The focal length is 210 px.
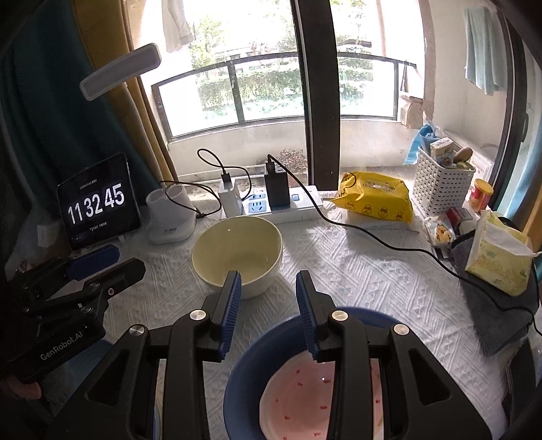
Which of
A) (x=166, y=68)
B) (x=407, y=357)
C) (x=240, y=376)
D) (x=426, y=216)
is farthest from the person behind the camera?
(x=166, y=68)

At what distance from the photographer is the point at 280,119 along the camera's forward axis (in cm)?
172.2

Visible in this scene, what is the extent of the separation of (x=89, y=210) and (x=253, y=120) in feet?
5.473

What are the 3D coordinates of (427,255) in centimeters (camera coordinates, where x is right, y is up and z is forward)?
(25.6, -5.6, 25.9)

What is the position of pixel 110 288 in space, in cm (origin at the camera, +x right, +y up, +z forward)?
(-10.5, -4.5, 10.5)

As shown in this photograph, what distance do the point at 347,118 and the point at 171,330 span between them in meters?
1.997

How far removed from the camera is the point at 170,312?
10.29 inches

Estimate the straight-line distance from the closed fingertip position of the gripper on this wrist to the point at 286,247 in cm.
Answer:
20.3

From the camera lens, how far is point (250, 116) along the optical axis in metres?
1.732

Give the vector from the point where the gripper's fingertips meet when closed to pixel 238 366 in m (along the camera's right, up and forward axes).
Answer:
(-0.024, -0.077, 0.004)

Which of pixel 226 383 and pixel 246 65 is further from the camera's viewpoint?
pixel 246 65

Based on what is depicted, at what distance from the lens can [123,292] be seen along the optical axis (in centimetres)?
28.9

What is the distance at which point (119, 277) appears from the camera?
11.5 cm

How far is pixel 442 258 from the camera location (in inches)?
9.59

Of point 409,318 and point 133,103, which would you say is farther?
point 133,103

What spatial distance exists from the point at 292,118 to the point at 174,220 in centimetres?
168.0

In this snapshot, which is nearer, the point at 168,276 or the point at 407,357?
the point at 407,357

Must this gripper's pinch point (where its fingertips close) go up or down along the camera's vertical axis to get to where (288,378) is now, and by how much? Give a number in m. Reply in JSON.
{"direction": "down", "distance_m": 0.108}

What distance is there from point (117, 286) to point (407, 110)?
7.205 ft

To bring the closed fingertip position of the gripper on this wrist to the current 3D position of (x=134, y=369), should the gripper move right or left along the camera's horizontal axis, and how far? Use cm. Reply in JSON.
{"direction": "left", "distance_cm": 4.4}

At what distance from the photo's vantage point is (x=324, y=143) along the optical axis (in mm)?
435

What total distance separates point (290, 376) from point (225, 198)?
27.2 cm

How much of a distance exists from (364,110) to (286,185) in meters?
1.874

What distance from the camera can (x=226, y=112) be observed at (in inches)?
66.86

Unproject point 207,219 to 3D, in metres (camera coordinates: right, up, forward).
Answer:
(-0.122, 0.003, 0.408)

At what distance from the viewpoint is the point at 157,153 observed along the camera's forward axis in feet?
1.247

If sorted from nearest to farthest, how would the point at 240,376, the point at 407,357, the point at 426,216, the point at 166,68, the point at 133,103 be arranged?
1. the point at 407,357
2. the point at 240,376
3. the point at 133,103
4. the point at 426,216
5. the point at 166,68
